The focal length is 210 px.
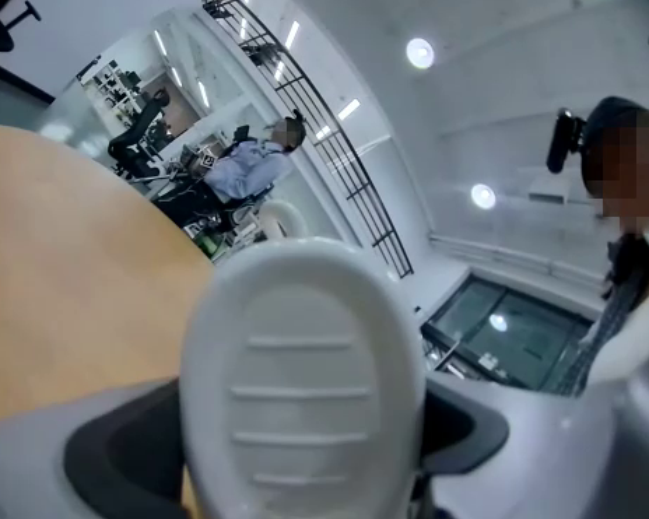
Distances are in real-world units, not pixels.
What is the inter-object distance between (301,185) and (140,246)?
11.467 feet

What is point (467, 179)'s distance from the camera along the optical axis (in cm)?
310.7

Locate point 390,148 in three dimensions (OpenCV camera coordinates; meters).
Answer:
(1.318, -2.121, 3.844)

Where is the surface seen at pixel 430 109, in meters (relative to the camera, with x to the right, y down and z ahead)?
(1.695, -2.304, 2.819)

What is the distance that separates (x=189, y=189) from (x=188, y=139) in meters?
2.28

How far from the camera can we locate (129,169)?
1276 mm

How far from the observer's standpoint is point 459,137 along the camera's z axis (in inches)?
109.09

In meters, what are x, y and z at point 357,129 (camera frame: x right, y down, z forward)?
(0.759, -2.749, 4.156)

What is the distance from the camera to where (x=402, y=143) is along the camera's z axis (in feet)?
11.93

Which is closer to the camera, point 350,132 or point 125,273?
point 125,273

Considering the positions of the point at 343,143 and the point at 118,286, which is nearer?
the point at 118,286

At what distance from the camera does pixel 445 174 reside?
338.9cm

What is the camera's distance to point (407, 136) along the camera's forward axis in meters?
3.44

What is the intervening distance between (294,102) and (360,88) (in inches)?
58.41

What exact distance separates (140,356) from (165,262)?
29.3 cm

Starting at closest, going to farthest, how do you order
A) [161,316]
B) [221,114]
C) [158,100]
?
[161,316] < [158,100] < [221,114]

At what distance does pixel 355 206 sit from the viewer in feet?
12.25

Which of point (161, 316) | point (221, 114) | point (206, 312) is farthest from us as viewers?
point (221, 114)

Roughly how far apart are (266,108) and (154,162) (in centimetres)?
175.2

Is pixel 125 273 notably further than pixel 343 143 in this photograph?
No

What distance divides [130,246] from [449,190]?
4.34 m

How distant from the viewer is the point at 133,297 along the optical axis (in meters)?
0.23

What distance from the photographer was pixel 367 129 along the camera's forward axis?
410.3cm
